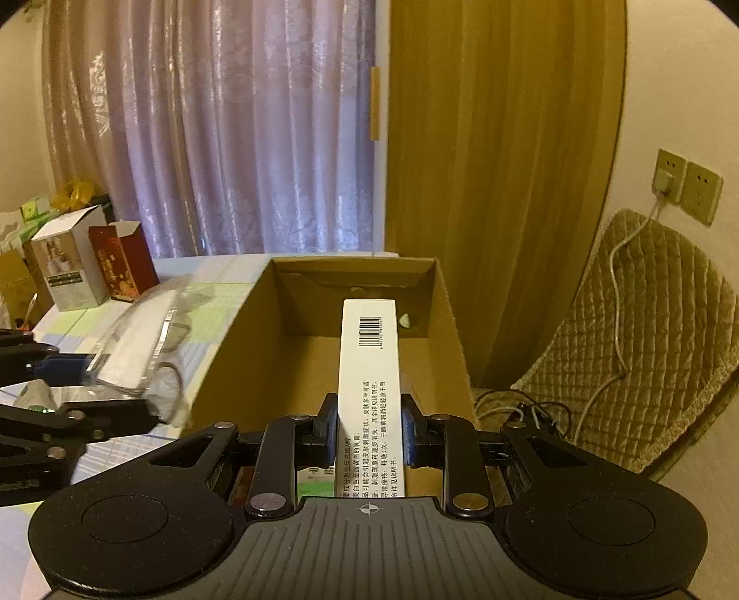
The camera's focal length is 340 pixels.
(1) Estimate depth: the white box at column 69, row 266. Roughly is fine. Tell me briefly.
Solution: Roughly 19 in from the viewpoint.
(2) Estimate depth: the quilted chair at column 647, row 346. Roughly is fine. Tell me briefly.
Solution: Roughly 17 in from the viewpoint.
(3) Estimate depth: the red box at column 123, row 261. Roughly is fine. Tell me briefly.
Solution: Roughly 20 in from the viewpoint.
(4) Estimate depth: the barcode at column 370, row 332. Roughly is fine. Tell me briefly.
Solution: Roughly 6 in from the viewpoint.
